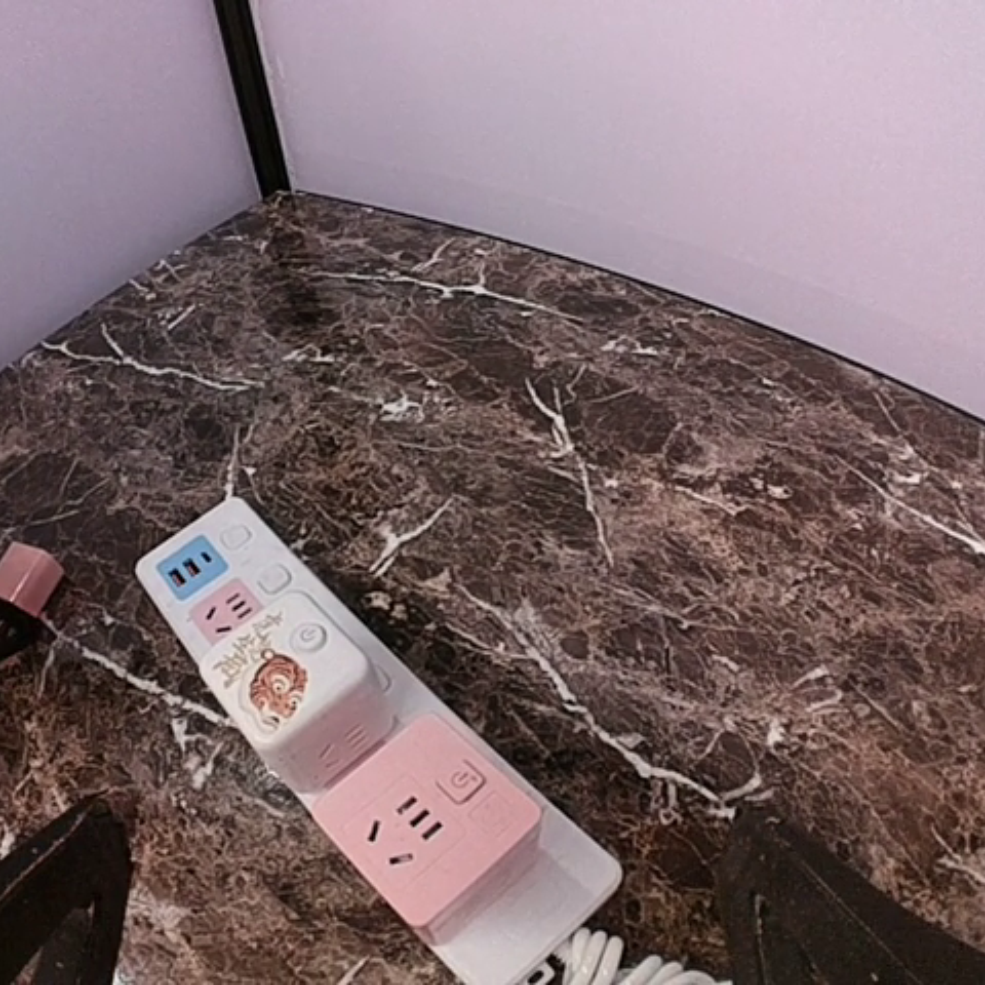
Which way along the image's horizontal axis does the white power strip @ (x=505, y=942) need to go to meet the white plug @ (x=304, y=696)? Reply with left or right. left
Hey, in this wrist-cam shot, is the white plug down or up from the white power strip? up
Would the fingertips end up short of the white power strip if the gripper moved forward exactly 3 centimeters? yep
